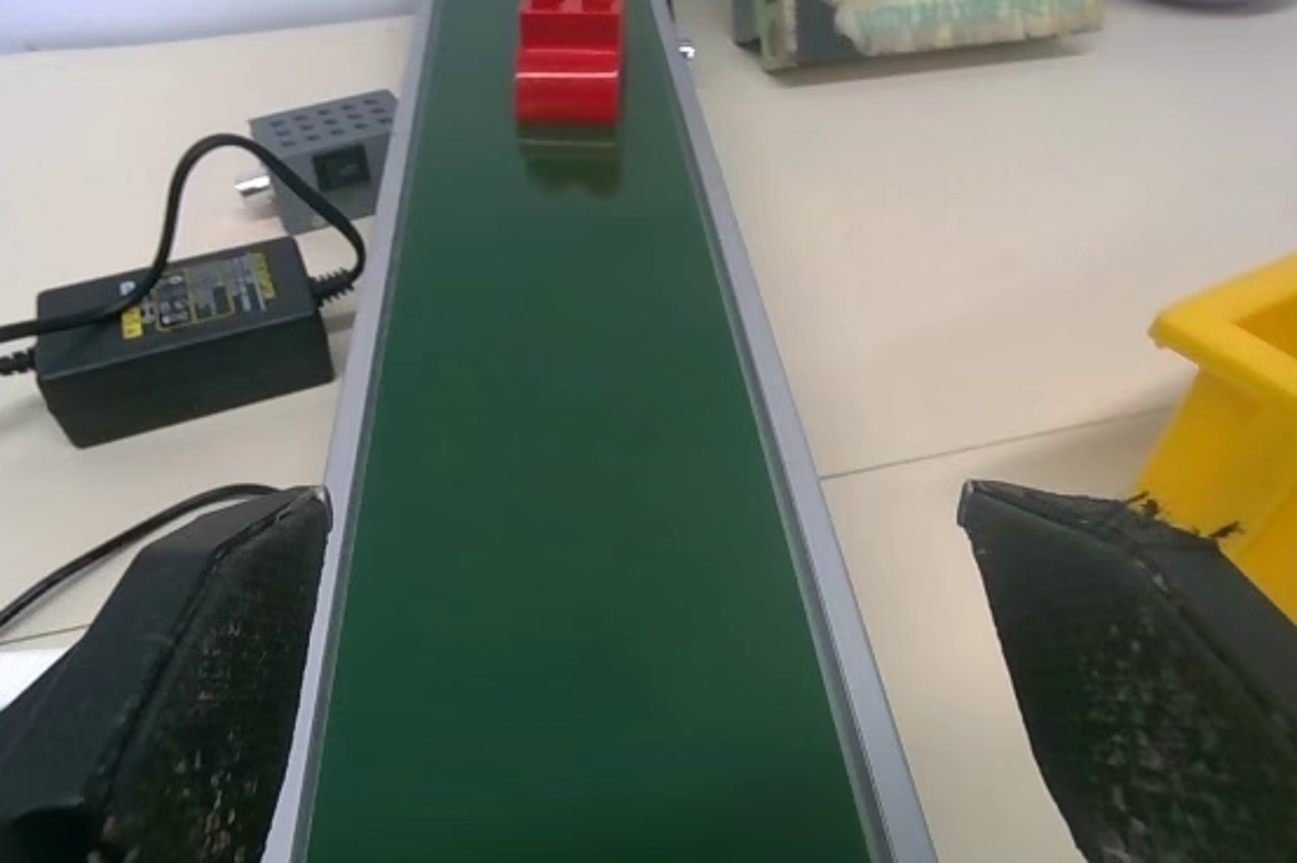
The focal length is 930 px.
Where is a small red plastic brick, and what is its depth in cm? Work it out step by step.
Location: (568, 62)
Edges: (518, 41), (621, 45)
Span in the image = sqrt((621 - 518)^2 + (45 - 41)^2) = 103 px
Real span: about 3.4 cm
Depth = focal length * real span / span in the image = 930 * 3.4 / 103 = 30.7 cm
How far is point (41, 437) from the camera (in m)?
0.317
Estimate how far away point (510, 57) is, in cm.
34.5
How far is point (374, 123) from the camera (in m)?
0.395
